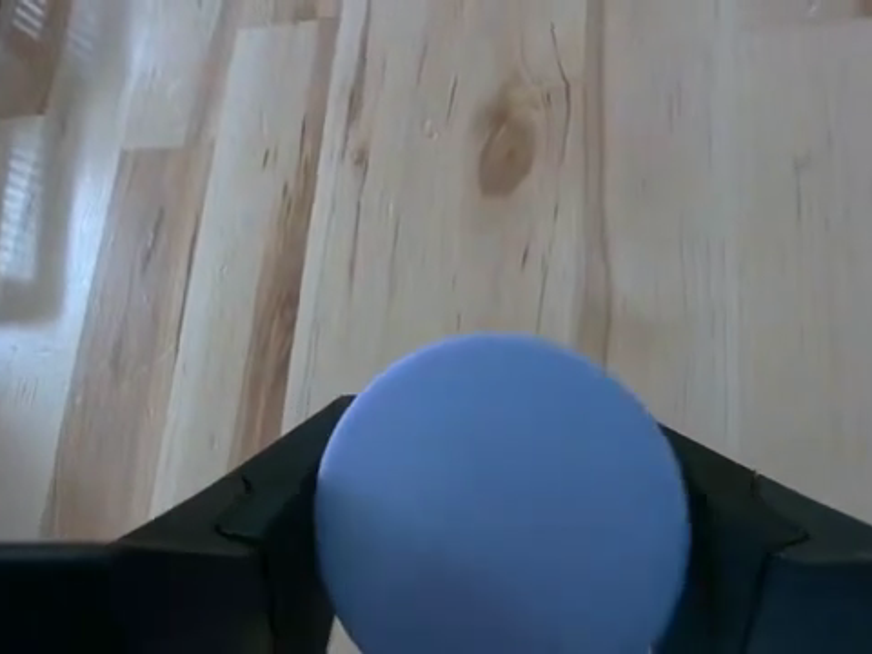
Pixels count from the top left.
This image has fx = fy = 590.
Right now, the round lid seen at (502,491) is 42 mm from the gripper tips.
